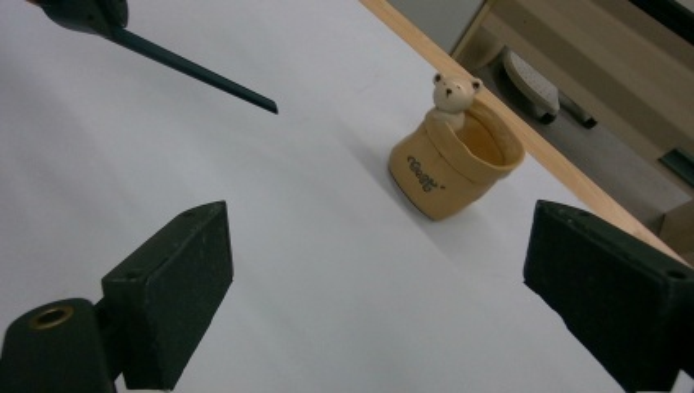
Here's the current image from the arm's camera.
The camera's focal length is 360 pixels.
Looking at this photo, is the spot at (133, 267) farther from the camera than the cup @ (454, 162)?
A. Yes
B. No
B
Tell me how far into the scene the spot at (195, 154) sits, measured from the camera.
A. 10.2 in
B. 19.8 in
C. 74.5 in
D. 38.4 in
A
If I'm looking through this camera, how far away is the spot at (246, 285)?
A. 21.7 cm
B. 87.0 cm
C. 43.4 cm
A
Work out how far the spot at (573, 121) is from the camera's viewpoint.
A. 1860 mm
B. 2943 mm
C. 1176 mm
A
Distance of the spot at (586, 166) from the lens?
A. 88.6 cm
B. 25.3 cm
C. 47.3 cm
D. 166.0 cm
D
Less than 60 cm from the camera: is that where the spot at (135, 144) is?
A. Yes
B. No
A
